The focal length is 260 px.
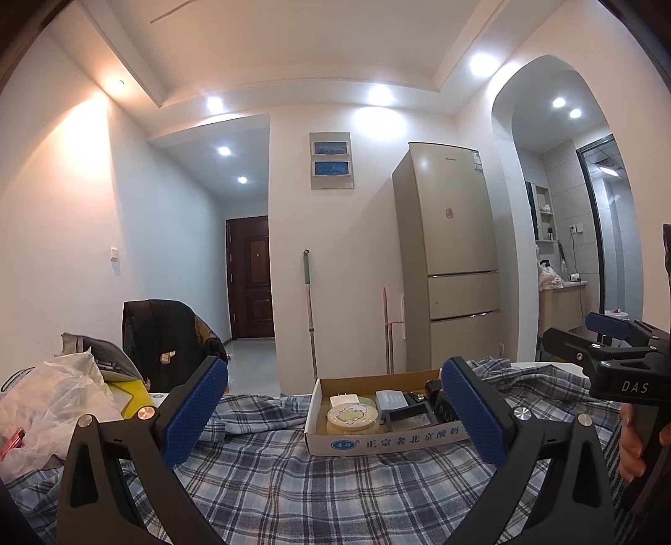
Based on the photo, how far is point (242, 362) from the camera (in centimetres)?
307.9

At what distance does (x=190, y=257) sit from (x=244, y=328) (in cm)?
181.9

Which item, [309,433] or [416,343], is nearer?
[309,433]

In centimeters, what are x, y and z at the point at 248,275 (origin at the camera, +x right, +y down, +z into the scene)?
(-152.1, -13.8, 434.7)

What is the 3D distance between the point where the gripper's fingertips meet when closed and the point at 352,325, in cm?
170.6

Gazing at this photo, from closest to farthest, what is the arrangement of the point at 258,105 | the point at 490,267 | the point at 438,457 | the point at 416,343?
the point at 438,457 → the point at 490,267 → the point at 416,343 → the point at 258,105

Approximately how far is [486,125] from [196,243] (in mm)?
3581

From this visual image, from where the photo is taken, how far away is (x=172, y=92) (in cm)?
137.4

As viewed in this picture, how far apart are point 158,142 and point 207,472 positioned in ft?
9.009

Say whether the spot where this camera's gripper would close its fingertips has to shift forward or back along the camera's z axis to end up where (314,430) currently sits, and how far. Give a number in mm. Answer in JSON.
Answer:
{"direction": "forward", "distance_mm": 201}

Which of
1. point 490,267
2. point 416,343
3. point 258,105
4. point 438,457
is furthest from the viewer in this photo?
point 258,105

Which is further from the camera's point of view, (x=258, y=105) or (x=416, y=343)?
(x=258, y=105)

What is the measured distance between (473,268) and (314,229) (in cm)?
110.3

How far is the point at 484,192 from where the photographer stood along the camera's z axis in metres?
1.387

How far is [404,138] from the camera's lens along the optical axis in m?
1.881

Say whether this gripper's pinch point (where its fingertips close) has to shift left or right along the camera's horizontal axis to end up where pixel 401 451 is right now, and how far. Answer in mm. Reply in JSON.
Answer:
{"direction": "right", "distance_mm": 87}

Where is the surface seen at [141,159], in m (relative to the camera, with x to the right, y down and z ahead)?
(-1.805, -1.154, 1.693)

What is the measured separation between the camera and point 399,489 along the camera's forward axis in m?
0.207

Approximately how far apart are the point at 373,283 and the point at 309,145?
3.889 ft

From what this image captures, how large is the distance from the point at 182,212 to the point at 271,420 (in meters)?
3.108

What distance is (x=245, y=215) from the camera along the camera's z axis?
14.311 feet

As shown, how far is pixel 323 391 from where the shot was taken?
0.458 meters

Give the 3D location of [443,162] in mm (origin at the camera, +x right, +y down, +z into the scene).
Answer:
(670, -750, 1371)

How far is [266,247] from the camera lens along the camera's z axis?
435.4 cm

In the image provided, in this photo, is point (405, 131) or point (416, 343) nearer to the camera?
point (416, 343)

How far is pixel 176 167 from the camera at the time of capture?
7.933 feet

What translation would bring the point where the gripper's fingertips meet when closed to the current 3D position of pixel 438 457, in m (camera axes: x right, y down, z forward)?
(0.132, 0.186, 0.122)
